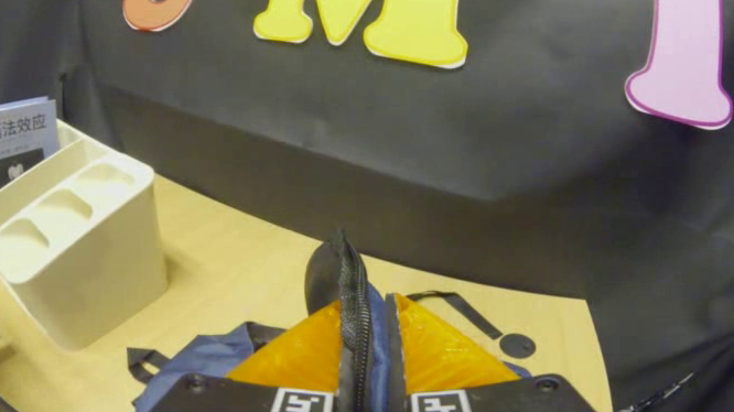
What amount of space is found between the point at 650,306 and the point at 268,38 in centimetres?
82.3

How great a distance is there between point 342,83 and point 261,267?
1.088 feet

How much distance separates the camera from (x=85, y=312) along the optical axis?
275 millimetres

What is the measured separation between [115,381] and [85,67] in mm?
938

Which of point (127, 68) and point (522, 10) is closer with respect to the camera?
point (522, 10)

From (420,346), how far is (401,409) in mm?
34

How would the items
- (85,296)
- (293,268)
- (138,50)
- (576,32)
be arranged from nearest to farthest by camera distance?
(85,296) → (576,32) → (293,268) → (138,50)

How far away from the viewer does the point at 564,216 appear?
1.471 feet

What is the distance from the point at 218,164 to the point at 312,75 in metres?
0.273

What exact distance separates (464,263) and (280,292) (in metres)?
0.286

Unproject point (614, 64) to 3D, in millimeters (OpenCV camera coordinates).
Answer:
(299, -182, 327)

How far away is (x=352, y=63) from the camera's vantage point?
474mm

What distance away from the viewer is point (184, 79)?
1.946 ft

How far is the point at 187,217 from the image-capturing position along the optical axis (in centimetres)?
60.7

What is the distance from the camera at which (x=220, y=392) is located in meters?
0.067

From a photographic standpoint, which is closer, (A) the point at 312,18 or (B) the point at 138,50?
(A) the point at 312,18

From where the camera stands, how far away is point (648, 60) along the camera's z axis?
11.72 inches

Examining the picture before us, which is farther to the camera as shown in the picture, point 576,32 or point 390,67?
point 390,67

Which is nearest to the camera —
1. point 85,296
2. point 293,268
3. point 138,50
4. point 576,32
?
point 85,296

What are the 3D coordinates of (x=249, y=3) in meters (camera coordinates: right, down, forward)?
(-0.201, -0.382, 0.498)

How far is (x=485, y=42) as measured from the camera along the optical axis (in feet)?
1.293

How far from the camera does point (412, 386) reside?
0.265ft

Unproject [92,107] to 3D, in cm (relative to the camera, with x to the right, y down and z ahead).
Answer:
(-76.8, -28.3, 75.3)
